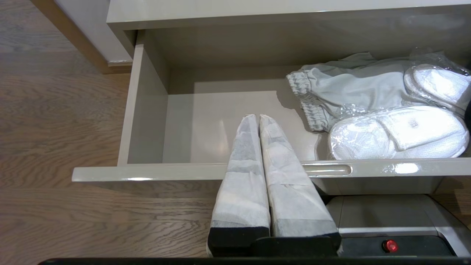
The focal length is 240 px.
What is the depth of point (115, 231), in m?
0.862
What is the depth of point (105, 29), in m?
0.865
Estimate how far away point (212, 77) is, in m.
0.583
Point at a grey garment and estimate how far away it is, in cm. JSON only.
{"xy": [357, 80], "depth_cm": 51.4}
